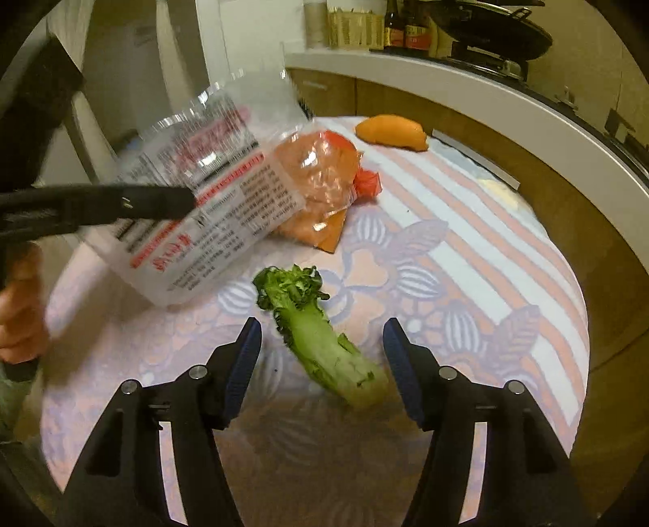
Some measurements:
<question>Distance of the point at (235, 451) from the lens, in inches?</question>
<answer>3.9 in</answer>
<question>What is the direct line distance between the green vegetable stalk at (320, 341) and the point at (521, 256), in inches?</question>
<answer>6.6 in</answer>
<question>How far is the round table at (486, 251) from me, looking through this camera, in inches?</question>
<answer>6.4 in</answer>
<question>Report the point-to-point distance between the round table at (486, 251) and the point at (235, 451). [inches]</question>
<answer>8.4 in</answer>
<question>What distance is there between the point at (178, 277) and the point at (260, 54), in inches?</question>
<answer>30.6 in</answer>
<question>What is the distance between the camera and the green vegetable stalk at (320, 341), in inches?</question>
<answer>4.6 in</answer>
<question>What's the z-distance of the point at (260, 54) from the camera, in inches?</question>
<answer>21.5 in</answer>
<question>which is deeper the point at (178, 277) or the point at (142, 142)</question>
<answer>the point at (178, 277)</answer>
